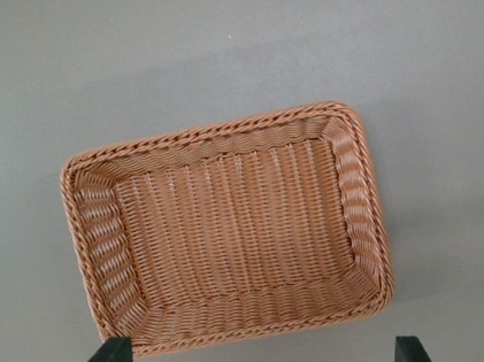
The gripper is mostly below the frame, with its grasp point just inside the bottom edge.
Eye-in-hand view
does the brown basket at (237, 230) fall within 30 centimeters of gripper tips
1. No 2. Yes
1

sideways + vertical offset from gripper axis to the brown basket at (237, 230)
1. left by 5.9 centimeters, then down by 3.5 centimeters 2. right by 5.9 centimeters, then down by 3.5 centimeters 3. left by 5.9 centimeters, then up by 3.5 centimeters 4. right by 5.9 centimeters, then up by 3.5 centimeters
1

